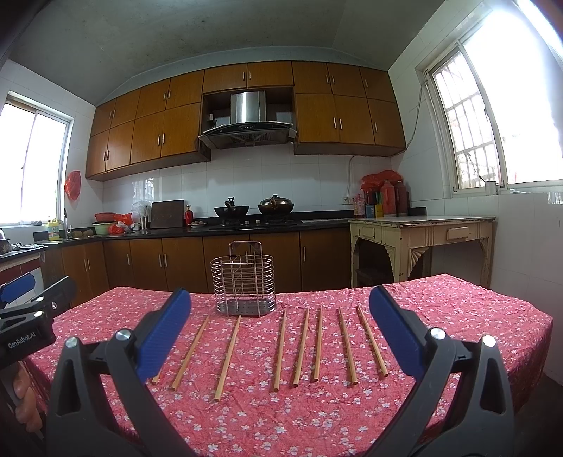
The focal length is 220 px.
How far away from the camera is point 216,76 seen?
169.5cm

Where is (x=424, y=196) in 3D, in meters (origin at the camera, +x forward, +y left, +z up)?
(1.619, -1.290, 0.298)

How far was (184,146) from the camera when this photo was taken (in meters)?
1.732

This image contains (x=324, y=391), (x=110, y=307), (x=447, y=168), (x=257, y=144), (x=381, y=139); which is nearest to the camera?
(x=324, y=391)

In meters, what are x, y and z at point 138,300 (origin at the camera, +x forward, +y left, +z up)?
(0.516, 0.424, -0.210)

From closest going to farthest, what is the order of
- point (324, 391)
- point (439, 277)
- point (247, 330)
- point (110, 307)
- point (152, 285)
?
point (324, 391) < point (247, 330) < point (110, 307) < point (439, 277) < point (152, 285)

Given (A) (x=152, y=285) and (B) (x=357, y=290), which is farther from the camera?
(A) (x=152, y=285)

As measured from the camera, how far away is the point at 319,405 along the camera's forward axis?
196 mm

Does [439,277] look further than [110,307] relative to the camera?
Yes

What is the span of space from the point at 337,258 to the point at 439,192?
103.2 cm

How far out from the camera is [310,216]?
7.044 feet

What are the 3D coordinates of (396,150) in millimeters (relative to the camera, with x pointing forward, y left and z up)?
(1889, -1181, 809)

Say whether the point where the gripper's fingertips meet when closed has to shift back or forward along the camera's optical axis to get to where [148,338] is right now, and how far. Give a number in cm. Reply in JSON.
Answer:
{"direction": "back", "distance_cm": 6.1}

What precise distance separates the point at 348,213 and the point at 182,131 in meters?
1.841

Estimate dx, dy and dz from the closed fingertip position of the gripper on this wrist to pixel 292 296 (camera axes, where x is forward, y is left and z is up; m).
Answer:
(0.457, -0.031, -0.150)

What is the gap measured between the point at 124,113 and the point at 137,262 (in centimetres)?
166.6

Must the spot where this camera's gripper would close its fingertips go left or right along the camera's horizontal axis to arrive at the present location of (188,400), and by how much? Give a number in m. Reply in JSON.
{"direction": "left", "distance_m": 0.121}

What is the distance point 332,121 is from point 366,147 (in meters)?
0.414

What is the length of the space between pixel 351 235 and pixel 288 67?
1716mm

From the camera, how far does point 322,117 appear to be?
1750 millimetres

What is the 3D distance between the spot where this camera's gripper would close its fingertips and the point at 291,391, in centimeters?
20.3

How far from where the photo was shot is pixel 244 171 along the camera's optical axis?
2.126 metres

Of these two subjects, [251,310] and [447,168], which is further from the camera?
[447,168]

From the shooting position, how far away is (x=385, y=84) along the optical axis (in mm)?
1743

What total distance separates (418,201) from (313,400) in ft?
6.655

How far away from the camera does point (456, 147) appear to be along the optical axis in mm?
1245

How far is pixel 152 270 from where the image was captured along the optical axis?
1598 millimetres
